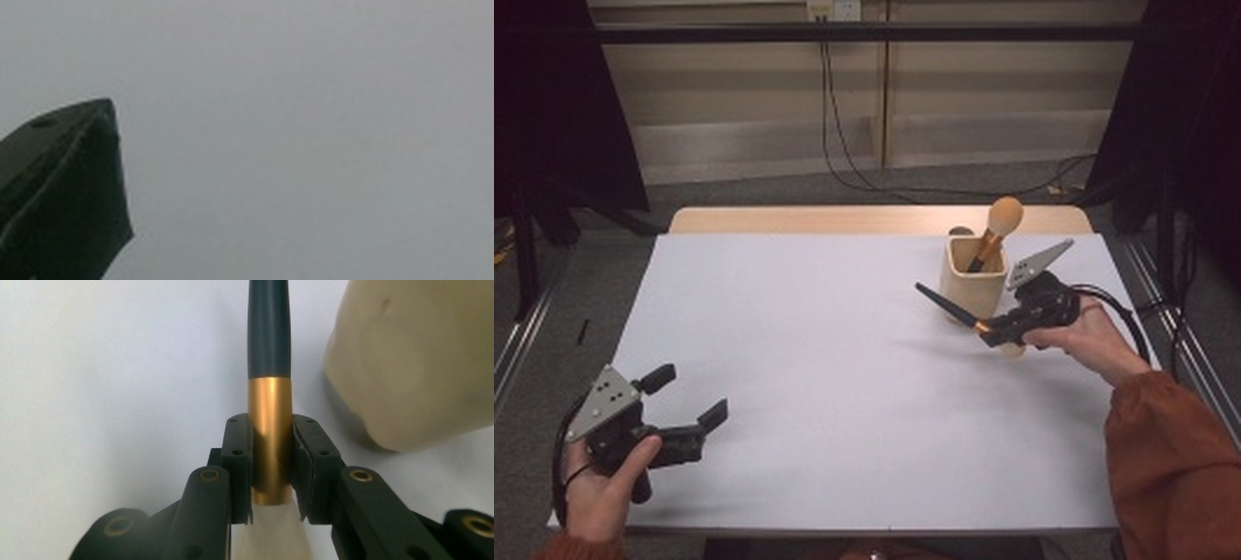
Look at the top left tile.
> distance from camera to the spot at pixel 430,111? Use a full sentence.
Relative to the camera, the spot at pixel 430,111 sits at a depth of 28 centimetres.
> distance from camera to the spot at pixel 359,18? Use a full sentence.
Relative to the camera, the spot at pixel 359,18 sits at a depth of 35 centimetres.
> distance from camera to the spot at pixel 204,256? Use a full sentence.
Relative to the camera, the spot at pixel 204,256 sits at a depth of 22 centimetres.
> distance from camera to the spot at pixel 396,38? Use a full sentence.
Relative to the camera, the spot at pixel 396,38 sits at a depth of 33 centimetres.
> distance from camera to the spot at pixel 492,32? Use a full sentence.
Relative to the camera, the spot at pixel 492,32 sits at a depth of 34 centimetres.
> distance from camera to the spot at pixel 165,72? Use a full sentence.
Relative to the camera, the spot at pixel 165,72 sits at a depth of 30 centimetres.
